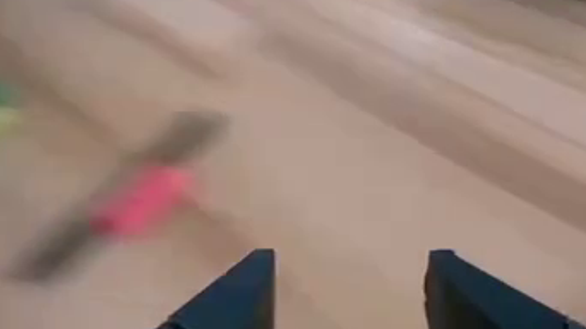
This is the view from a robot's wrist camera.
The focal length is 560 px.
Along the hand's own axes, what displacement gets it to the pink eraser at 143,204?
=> Left 3.9 in, then down 2.5 in, then forward 7.2 in
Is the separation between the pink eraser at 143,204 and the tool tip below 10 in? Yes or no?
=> Yes
